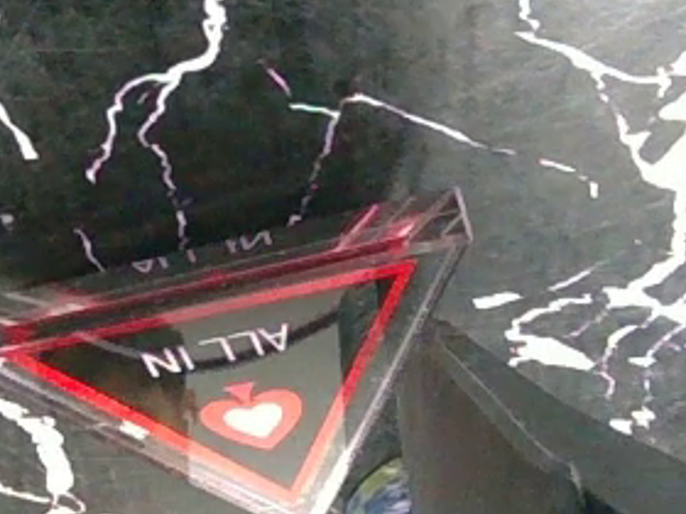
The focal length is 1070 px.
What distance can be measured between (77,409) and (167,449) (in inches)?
0.62

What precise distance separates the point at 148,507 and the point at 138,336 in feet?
0.175

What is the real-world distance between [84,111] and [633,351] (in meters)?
0.094

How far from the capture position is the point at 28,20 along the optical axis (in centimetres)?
11.6

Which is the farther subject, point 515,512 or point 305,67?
point 305,67

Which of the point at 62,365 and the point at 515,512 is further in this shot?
the point at 62,365

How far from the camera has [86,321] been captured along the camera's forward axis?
13.9 centimetres

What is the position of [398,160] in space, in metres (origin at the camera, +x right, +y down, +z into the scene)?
(0.007, -0.013, 0.138)

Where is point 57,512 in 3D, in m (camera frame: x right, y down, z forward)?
(-0.049, 0.044, 0.180)

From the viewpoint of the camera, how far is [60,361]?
0.143 metres

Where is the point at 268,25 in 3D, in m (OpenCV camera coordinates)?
(-0.009, -0.027, 0.122)

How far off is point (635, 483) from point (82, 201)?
3.03 inches

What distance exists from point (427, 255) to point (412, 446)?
0.95 inches

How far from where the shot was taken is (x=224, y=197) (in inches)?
5.44

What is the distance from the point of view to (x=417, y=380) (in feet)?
0.420

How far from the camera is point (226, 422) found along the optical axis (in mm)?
156

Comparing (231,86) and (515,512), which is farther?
(231,86)

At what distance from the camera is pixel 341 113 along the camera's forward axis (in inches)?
5.20

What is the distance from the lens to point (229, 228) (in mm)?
142

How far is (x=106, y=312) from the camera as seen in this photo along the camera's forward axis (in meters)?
0.139
